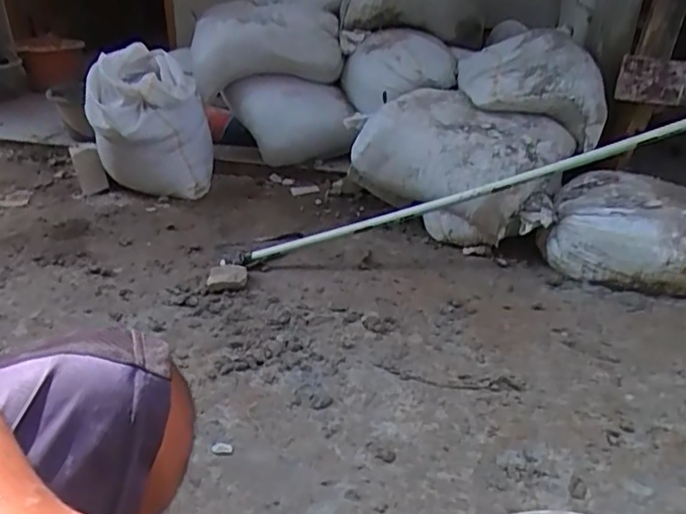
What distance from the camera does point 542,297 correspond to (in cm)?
127.9

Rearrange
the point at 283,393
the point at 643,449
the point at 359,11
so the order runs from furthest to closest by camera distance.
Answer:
the point at 359,11, the point at 283,393, the point at 643,449

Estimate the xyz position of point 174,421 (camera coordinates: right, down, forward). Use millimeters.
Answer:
(-101, 98, 368)

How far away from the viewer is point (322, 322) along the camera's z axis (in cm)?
120.8

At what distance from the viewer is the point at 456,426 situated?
93.5 centimetres

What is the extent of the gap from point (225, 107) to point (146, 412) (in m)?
1.762

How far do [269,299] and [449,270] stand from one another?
1.327 feet

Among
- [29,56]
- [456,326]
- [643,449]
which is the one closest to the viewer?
[643,449]

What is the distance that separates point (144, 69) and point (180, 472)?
5.165 feet

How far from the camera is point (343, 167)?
5.871 ft

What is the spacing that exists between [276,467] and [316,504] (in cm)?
9.0

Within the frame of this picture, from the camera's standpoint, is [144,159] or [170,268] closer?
[170,268]

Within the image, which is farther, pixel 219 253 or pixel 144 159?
pixel 144 159

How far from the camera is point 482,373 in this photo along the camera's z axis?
1.046 metres

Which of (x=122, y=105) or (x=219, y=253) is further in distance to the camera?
(x=122, y=105)

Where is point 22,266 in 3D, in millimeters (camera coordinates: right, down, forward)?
(-741, 22, 1426)

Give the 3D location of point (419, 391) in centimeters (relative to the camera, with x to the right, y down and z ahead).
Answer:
(12.7, 22.1, 101.2)

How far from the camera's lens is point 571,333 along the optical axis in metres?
1.142

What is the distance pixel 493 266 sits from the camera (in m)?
1.386

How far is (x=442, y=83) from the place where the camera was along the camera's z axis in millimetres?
1563

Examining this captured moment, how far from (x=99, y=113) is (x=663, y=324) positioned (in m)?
1.423

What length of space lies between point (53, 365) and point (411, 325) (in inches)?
34.90

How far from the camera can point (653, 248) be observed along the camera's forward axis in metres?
1.156
